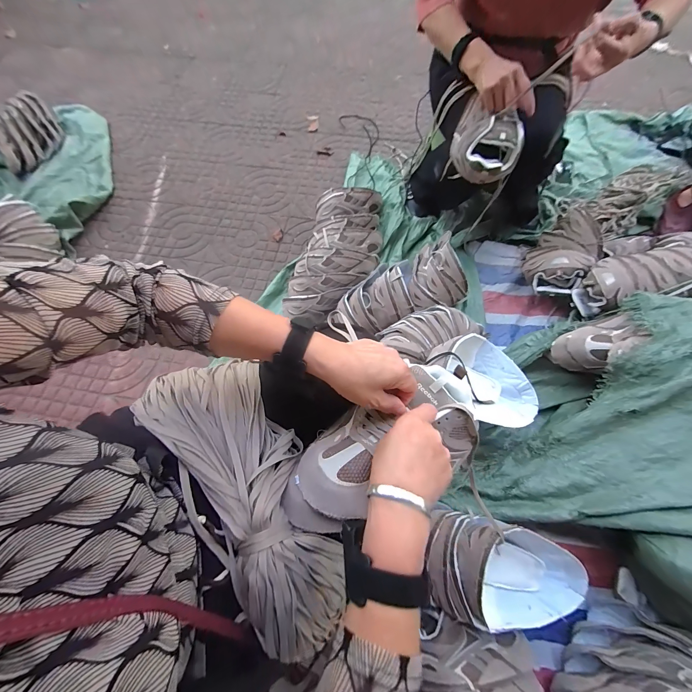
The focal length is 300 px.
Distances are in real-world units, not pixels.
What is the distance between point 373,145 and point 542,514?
1.411m

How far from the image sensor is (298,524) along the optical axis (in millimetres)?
337

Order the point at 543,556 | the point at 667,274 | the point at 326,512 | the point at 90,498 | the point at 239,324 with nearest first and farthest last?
the point at 90,498 < the point at 239,324 < the point at 326,512 < the point at 543,556 < the point at 667,274

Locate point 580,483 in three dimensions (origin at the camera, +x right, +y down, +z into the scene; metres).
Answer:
(0.495, 0.291, 0.643)

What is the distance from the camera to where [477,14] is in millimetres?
719

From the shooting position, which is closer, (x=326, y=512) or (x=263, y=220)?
(x=326, y=512)

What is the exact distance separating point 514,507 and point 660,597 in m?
0.326

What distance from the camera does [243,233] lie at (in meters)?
1.124

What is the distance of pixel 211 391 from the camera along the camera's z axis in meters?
0.383

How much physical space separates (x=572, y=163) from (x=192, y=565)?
1644mm

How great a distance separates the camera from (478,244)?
106.1cm

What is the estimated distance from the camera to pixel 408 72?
4.872 feet

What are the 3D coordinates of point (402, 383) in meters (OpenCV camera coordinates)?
(0.061, 0.040, 0.328)

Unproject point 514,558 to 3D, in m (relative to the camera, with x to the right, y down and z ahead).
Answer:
(0.333, 0.418, 0.600)

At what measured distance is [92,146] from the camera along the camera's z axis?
132.4 centimetres

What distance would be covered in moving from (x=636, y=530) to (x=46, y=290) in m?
0.926

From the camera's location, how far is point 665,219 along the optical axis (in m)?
1.053

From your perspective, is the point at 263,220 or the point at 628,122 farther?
the point at 628,122

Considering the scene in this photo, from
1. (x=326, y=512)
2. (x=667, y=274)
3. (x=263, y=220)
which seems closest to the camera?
(x=326, y=512)

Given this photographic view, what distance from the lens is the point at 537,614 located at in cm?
56.5

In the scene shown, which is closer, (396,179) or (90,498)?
(90,498)

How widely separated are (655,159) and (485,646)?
172.8 centimetres

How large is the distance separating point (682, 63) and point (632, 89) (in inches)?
10.33
